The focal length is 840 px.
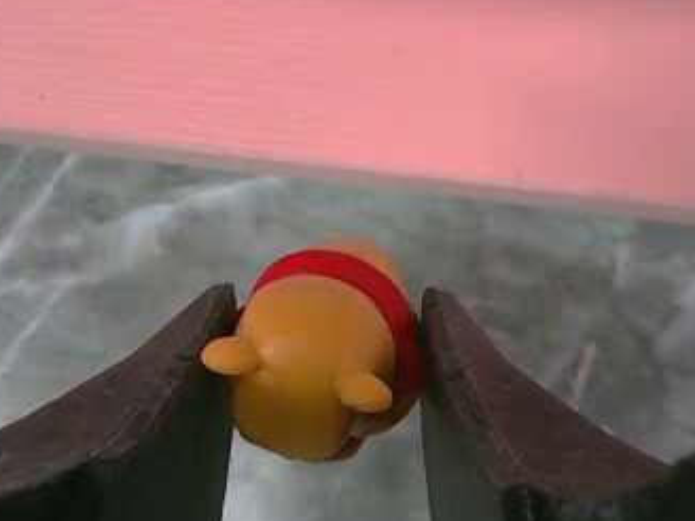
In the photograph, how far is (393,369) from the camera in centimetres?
11.9

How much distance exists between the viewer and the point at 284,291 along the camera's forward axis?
0.378 ft

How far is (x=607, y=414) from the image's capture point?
0.192 m

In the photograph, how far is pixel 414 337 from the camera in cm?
12.7

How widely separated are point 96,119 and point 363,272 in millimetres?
89

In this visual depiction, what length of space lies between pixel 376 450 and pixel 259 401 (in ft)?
0.299

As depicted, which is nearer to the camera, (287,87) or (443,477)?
(443,477)

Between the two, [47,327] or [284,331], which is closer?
[284,331]

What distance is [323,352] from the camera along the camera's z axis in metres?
0.110

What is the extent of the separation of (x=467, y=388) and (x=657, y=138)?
0.330ft

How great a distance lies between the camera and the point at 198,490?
113mm

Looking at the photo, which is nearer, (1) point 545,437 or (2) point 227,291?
(1) point 545,437

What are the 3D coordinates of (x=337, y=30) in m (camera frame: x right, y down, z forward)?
(-0.002, -0.052, 0.184)

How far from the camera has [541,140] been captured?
17.6 cm

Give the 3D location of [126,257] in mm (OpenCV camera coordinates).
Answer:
(-55, -1, 210)

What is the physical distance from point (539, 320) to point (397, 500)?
0.174 ft

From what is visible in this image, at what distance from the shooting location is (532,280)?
0.653ft

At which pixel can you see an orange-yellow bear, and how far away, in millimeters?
(316, 352), 110 millimeters
